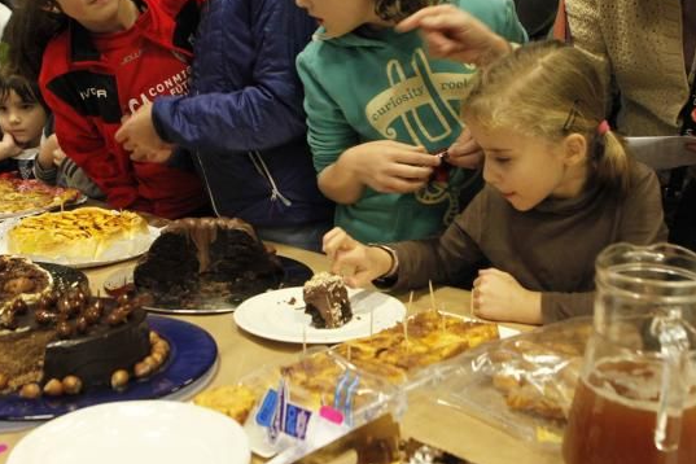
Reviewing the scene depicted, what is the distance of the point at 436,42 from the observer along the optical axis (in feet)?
5.60

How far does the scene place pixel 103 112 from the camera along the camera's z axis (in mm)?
2440

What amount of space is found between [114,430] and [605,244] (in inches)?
36.3

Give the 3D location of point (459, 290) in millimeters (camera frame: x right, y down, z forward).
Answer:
(217, 113, 1665)

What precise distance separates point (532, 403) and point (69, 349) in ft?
2.17

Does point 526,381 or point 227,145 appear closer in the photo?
point 526,381

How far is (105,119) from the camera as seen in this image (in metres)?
2.45

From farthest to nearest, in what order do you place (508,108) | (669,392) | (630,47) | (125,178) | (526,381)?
(125,178) → (630,47) → (508,108) → (526,381) → (669,392)

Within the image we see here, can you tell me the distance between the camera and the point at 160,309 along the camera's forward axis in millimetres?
1635

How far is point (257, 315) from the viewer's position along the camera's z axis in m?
1.54

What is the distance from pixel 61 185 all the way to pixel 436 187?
1.39m

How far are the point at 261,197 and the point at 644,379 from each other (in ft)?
4.65

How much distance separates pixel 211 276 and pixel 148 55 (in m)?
0.91

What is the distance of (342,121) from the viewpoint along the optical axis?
1.93 metres

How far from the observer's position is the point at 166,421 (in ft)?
3.82

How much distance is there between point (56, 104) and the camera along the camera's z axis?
8.10 ft

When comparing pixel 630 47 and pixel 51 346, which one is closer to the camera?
pixel 51 346

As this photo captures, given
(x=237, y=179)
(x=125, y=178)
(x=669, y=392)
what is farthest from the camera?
(x=125, y=178)

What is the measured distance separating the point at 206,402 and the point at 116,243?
835mm

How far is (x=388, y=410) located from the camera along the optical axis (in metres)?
1.09

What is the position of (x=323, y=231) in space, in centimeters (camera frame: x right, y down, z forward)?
(-6, 0, 216)

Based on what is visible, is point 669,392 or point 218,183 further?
point 218,183

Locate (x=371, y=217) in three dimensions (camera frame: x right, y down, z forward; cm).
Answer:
(5, -3, 195)
